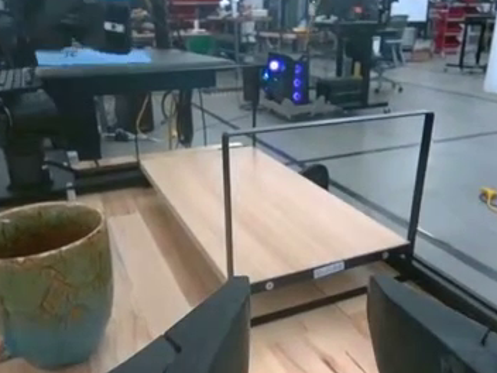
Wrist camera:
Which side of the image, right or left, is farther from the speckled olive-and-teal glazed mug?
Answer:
Right
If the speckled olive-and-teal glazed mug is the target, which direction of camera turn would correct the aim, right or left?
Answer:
Left
